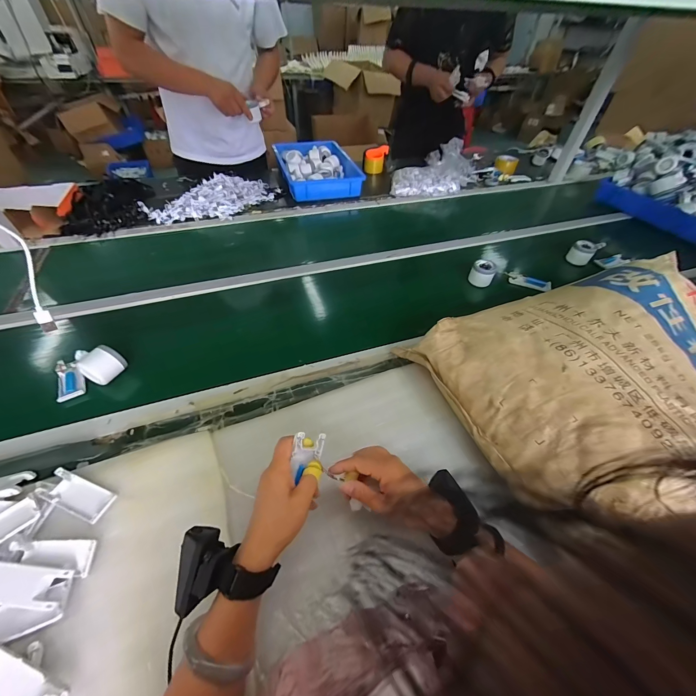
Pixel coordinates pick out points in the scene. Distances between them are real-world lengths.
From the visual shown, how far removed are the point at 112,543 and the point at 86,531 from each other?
0.121ft

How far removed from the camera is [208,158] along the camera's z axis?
1.139m

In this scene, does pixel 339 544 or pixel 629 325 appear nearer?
pixel 339 544

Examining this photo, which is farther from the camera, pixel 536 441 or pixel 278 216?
pixel 278 216

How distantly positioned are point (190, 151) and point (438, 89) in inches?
42.01

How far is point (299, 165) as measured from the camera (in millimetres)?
1152

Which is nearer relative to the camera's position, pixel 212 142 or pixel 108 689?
pixel 108 689

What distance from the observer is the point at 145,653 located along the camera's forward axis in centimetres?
33.4

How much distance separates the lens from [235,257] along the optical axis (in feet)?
4.082

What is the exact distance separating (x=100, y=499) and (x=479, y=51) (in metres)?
1.967

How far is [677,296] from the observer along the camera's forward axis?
0.592 m

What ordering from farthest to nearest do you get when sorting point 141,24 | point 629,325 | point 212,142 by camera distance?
point 212,142
point 141,24
point 629,325

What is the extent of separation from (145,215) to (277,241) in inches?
19.33

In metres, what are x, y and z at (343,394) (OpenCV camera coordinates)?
(-0.008, 0.087, 0.553)

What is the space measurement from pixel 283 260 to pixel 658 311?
1.314 meters

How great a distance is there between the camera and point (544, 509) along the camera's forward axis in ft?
1.281

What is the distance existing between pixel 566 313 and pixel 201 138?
1305 millimetres

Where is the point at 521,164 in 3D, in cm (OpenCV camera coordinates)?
(90.4, -95.3, 152.8)

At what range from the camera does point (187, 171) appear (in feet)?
3.875

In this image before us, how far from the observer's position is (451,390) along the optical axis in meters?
0.501

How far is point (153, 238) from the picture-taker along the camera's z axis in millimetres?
1074

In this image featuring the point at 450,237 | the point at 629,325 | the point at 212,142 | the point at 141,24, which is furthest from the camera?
the point at 450,237

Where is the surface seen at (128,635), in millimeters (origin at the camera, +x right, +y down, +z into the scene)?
(-251, 329, 336)
